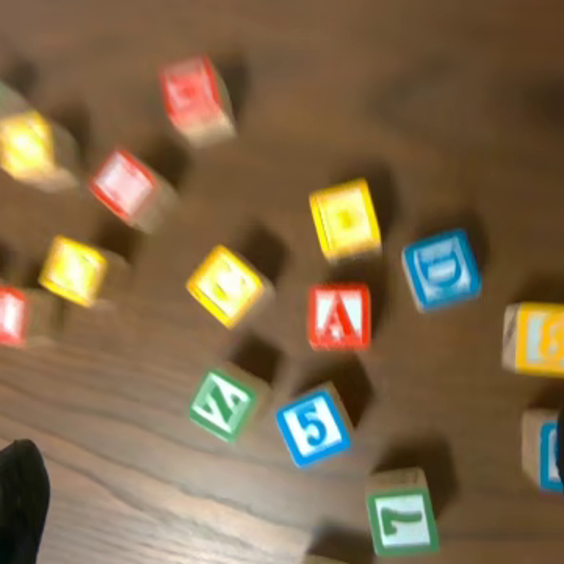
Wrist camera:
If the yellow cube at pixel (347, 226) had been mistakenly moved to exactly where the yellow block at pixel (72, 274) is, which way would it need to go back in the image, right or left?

Right

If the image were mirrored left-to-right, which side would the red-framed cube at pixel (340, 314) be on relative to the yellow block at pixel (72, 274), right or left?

Left

